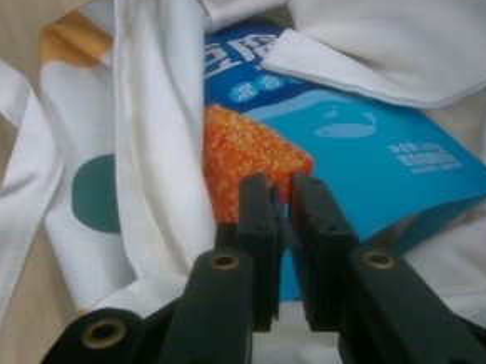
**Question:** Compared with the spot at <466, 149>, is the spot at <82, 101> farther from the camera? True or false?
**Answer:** true

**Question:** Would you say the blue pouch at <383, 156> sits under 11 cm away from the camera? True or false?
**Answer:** false

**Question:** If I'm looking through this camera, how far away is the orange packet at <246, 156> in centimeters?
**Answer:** The orange packet at <246, 156> lies at roughly 15.8 cm from the camera.

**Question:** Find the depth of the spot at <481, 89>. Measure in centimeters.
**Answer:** Looking through the camera, the spot at <481, 89> is about 17.9 cm away.

